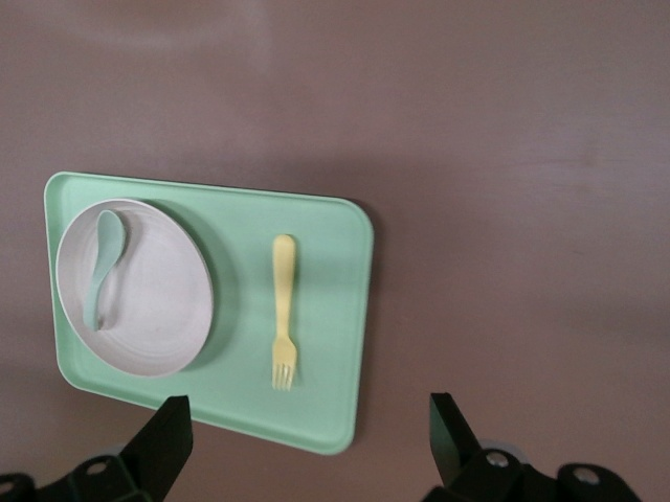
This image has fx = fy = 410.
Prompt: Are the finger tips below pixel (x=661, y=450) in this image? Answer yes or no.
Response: No.

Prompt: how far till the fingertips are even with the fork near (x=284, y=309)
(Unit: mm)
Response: 238 millimetres forward.

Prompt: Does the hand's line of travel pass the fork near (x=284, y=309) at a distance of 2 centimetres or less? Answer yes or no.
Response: no

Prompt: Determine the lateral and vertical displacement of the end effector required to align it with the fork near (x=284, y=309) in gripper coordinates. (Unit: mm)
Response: 40 millimetres left, 24 millimetres down.

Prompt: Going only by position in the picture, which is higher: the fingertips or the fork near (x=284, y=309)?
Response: The fork near (x=284, y=309).

